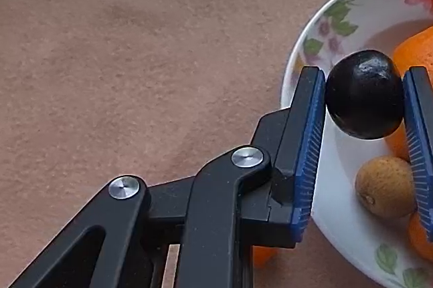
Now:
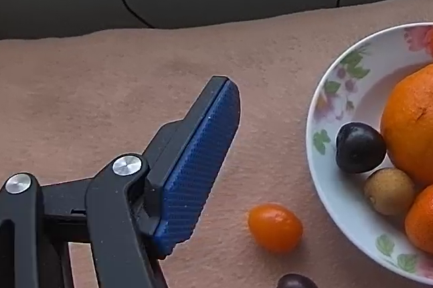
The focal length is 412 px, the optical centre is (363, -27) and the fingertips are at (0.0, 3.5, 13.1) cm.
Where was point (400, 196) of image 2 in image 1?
[406, 194]
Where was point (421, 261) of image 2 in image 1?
[432, 277]
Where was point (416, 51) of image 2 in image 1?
[413, 5]
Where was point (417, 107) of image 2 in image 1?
[430, 79]
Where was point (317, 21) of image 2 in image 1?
out of view
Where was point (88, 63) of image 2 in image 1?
[12, 9]
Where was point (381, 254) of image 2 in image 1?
[382, 271]
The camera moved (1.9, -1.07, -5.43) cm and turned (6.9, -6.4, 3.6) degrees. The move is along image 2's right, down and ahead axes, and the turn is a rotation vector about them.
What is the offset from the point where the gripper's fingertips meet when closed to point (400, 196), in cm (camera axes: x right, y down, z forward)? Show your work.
In image 1: (406, 194)
Lens distortion: large, but it mostly cancels out here
With the camera's turn undone = (406, 194) rotated by (-6.9, 6.4, -3.6) degrees = (476, 263)
Shift in x = 476 − 400 = 76 px
Pixels from centre = 476 − 363 = 113 px
Depth = (focal length × move right − pixels from centre × move ahead) ÷ shift = (412 × 1.9 − 113 × (-5.43)) ÷ 76 = (782.8 − (-613.59)) ÷ 76 = 1396.39 ÷ 76 = 18.4 cm
Right of the camera ≈ 1.8 cm
Down from the camera ≈ 11.1 cm
From the fingertips = (right, down, depth) − fingertips = (1.8, 11.1, 18.4) − (0.0, 3.5, 13.1) = (1.8, 7.6, 5.3) cm
Between the fingers? no
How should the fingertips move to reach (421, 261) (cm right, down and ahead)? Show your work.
In image 1: (432, 277)
Lens distortion: large, but it mostly cancels out here
With the camera's turn undone = (432, 277) rotated by (-6.9, 6.4, -3.6) degrees = (514, 365)
Shift in y = 365 − 261 = 104 px
Pixels from centre = 365 − (-27) = 392 px
Depth = (focal length × move down − pixels from centre × move ahead) ÷ shift = (412 × (-1.07) − 392 × (-5.43)) ÷ 104 = (-440.84 − (-2128.56)) ÷ 104 = 1687.72 ÷ 104 = 16.2 cm
Right of the camera ≈ 2.8 cm
Down from the camera ≈ 13.9 cm
From the fingertips = (right, down, depth) − fingertips = (2.8, 13.9, 16.2) − (0.0, 3.5, 13.1) = (2.8, 10.4, 3.1) cm
Between the fingers? no
